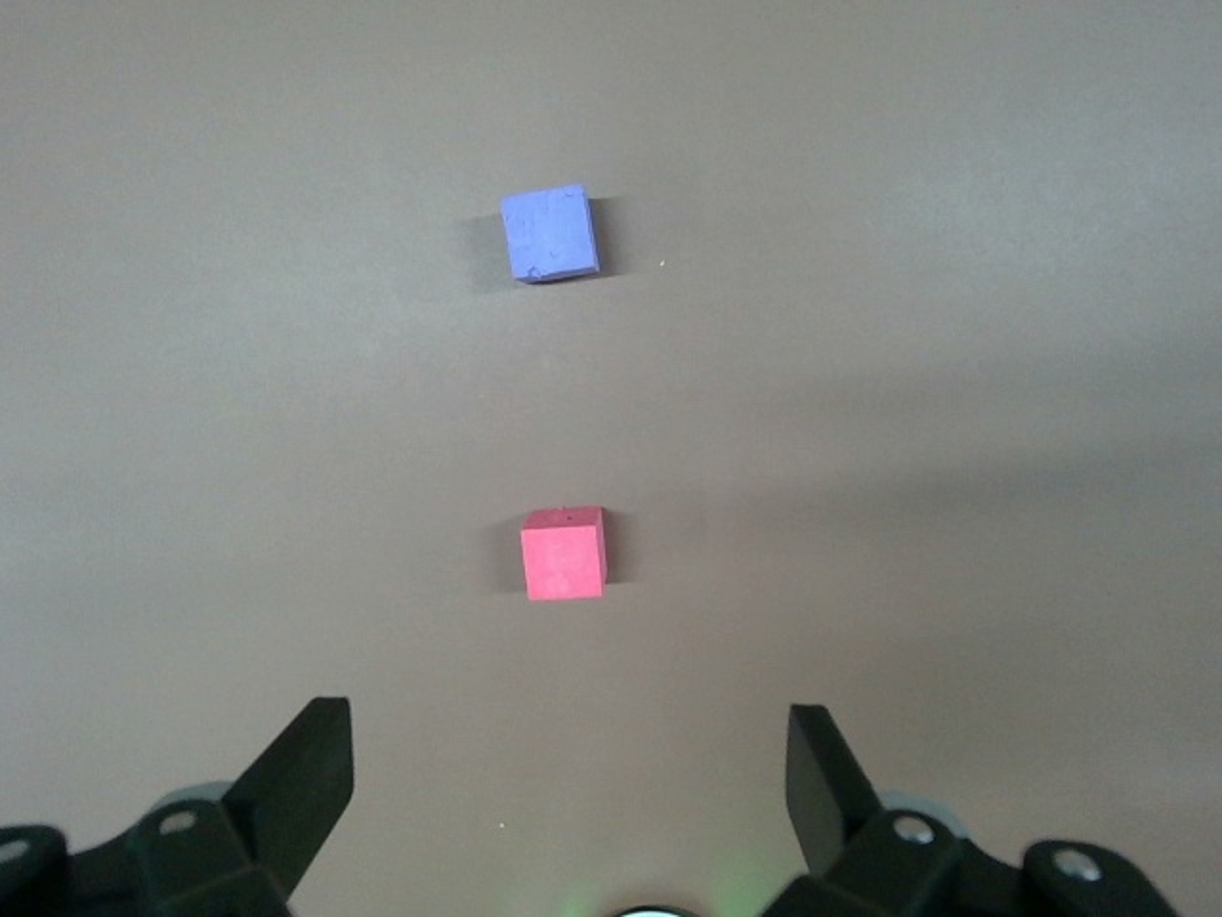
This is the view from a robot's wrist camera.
**Question:** Would the purple-blue cube located at [550, 234] go between two walls 0.04 m apart?
**Answer:** no

**Question:** How wide is the pinkish-red cube located at [562, 560], for grasping purposes? Round it.
**Answer:** 0.07 m

